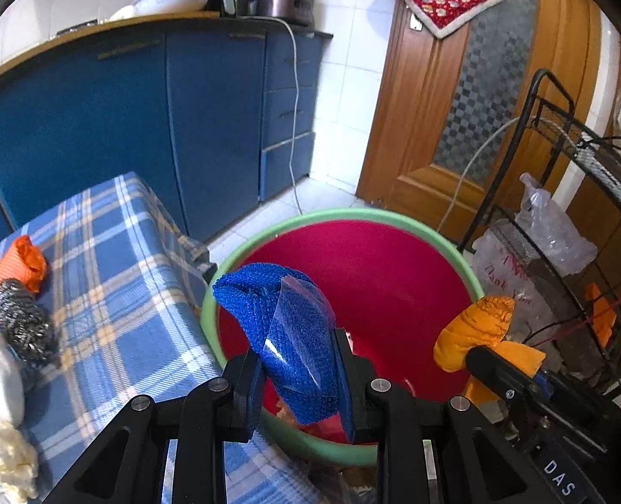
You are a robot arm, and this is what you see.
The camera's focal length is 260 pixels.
Prompt: Estimate how far the wooden door at pixel (428, 104) lies from the orange cloth at pixel (474, 329) in the physical scene. Reply in plain English.
Response: The real-world distance between the orange cloth at pixel (474, 329) and the wooden door at pixel (428, 104) is approximately 40.0 in.

Prompt: How far does the wooden door at pixel (428, 104) lie from the point of view of this shot? Reply in plain English.
Response: The distance between the lens and the wooden door at pixel (428, 104) is 32.9 in.

Prompt: Out of the blue knitted cloth at pixel (283, 329) and the spot at pixel (300, 54), which one is the farther away? Reply in plain English.
Response: Checking the blue knitted cloth at pixel (283, 329) against the spot at pixel (300, 54), the farther from the camera turns out to be the spot at pixel (300, 54).

Prompt: distance camera the orange cloth at pixel (474, 329)
Reply in plain English.
Response: From the viewpoint of this photo, the orange cloth at pixel (474, 329) is 5.1 in away.

Prompt: How far from the blue knitted cloth at pixel (283, 329) is the plaid-covered table at pixel (109, 282)? Reply in plain English.
Response: Measured in 3D, the distance from the plaid-covered table at pixel (109, 282) to the blue knitted cloth at pixel (283, 329) is 6.0 in.

Prompt: Depth of the plaid-covered table at pixel (109, 282) minus depth of the spot at pixel (256, 385)? Reply in plain English.
Response: The difference in camera distance, the plaid-covered table at pixel (109, 282) minus the spot at pixel (256, 385), is 2.8 in.

